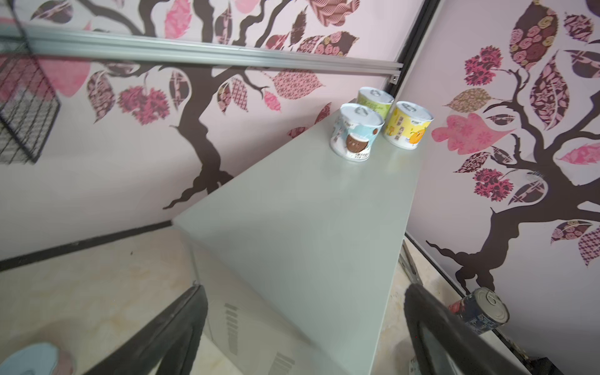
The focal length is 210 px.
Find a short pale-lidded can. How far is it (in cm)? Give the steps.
Location: (411, 119)
Opposite edges: (397, 146), (417, 105)
Apparent size = sqrt((417 - 397)^2 + (146 - 105)^2) = 46 px
Physical size: about 8.9 cm
Distance from the camera = focal length * physical size / apparent size = 210 * 8.9 / 46 = 40.6 cm
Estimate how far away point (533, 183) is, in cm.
49.8
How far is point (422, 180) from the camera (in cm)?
72.4
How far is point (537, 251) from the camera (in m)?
0.515
